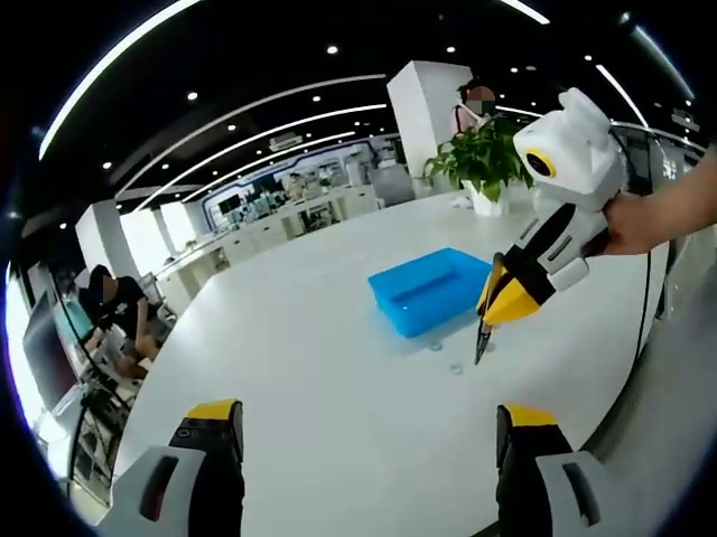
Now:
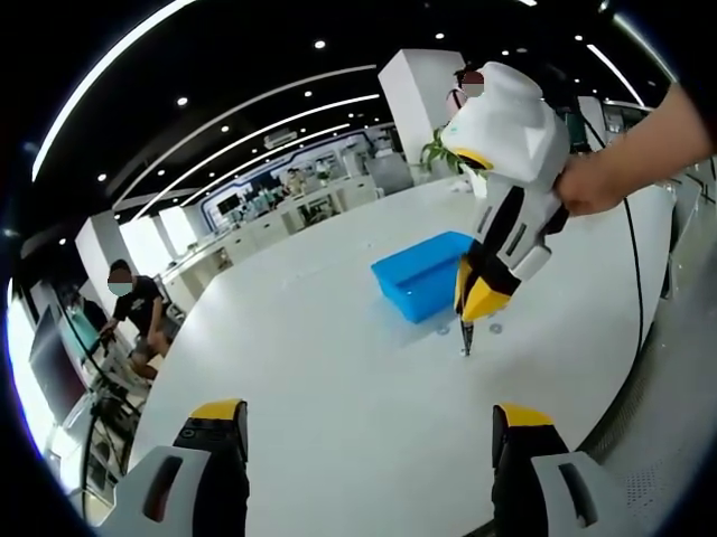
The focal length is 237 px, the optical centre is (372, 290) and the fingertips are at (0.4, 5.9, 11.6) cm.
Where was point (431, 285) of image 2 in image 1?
[427, 301]
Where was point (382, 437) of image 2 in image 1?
[375, 446]
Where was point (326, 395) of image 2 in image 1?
[319, 402]
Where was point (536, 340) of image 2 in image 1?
[538, 358]
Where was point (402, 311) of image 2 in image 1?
[396, 326]
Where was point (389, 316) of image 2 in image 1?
[384, 328]
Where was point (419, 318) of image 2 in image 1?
[413, 333]
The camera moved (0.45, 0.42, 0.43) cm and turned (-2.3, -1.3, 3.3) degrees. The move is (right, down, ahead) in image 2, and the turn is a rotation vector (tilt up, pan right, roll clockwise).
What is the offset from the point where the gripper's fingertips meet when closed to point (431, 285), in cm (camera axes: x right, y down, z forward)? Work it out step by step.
Same point in image 1: (427, 301)
Lens distortion: small
Corrected for the turn = (427, 301) rotated by (2.3, 1.3, -3.3) degrees = (433, 288)
Shift in y = 288 − 285 = 3 px, too small to triangulate
Depth by eye ≈ 29.4 cm
Right of the camera ≈ 7.6 cm
Down from the camera ≈ -0.7 cm
From the fingertips = (right, down, depth) − fingertips = (7.6, -0.7, 29.4) − (0.4, 5.9, 11.6) = (7.2, -6.6, 17.8) cm
If I closed now, would that point be between the fingertips? no
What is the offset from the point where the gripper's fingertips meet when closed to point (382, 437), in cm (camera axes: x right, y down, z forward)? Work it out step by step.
Same point in image 1: (375, 446)
Lens distortion: too large to triangulate
Depth by eye ≈ 19.5 cm
Right of the camera ≈ 1.0 cm
Down from the camera ≈ 14.0 cm
From the fingertips = (right, down, depth) − fingertips = (1.0, 14.0, 19.5) − (0.4, 5.9, 11.6) = (0.6, 8.1, 7.9) cm
If I closed now, would that point be between the fingertips? no
